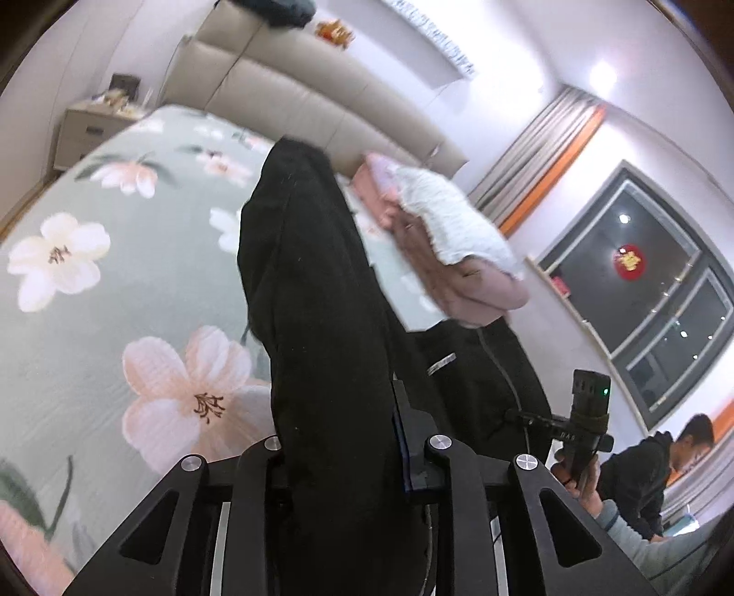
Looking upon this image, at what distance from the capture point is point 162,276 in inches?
12.88

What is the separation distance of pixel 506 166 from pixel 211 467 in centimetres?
255.3

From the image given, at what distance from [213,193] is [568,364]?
79.94 inches

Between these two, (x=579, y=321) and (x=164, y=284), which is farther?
(x=579, y=321)

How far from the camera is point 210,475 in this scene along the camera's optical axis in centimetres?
6.5

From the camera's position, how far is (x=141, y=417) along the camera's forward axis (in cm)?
19.9

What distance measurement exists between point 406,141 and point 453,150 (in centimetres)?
38.7

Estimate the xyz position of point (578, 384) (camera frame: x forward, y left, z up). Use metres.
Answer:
(0.255, -0.258, -0.085)

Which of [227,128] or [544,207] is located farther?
[544,207]

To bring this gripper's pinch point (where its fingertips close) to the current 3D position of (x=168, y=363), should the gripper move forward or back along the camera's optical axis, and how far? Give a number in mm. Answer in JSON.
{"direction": "forward", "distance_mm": 129}

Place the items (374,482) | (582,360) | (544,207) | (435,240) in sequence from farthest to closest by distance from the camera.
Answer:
(544,207) → (582,360) → (435,240) → (374,482)

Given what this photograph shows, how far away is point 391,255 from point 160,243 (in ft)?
2.571

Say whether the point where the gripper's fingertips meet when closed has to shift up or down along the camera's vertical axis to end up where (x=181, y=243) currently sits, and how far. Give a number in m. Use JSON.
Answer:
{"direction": "up", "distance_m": 0.151}

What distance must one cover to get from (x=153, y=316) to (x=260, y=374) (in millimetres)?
159

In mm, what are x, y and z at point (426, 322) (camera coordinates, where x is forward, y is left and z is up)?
(785, -183, -26)

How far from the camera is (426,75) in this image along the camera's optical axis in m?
1.310

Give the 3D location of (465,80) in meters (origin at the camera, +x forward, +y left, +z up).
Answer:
(1.367, -0.726, 1.622)

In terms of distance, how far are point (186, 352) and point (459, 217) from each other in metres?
0.987

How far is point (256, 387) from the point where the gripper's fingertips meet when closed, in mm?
234

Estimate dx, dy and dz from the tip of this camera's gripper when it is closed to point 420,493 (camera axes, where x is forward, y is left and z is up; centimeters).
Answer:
(-6.3, -1.7, -1.7)

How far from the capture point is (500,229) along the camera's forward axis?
6.366ft

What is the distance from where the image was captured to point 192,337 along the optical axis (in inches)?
12.00

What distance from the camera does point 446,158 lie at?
1.659 metres

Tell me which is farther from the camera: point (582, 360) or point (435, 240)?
point (582, 360)

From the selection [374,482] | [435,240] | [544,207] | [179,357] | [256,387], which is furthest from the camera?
[544,207]

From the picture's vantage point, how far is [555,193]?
1666mm

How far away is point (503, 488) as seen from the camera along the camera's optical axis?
6.3 cm
